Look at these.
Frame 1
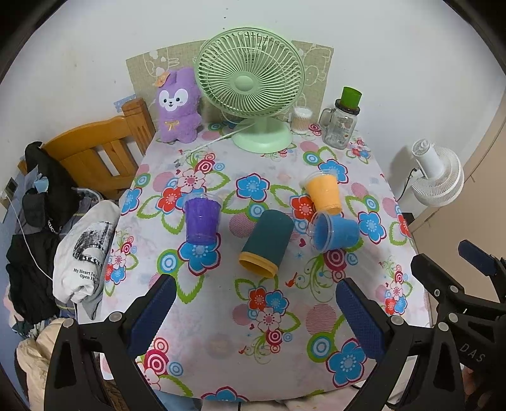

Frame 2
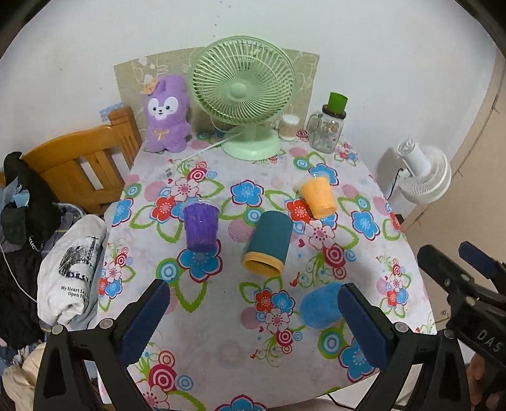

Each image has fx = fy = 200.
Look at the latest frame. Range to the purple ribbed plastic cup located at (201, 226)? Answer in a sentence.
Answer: The depth is 336 mm.
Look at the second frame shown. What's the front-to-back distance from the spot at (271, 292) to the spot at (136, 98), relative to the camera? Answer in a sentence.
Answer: My estimate is 160 mm.
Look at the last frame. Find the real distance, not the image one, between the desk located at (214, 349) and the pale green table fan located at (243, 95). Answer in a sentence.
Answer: My estimate is 457 mm.
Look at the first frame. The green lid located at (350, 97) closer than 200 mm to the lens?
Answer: no
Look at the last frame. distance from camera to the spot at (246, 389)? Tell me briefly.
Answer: Roughly 215 mm from the viewpoint.
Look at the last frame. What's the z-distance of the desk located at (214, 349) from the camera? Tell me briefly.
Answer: Somewhere near 257 mm.
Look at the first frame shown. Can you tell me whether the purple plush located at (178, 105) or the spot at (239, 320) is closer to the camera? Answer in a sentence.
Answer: The closer one is the spot at (239, 320).
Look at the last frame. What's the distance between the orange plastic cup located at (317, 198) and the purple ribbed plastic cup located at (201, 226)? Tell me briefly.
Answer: Just about 236 mm.
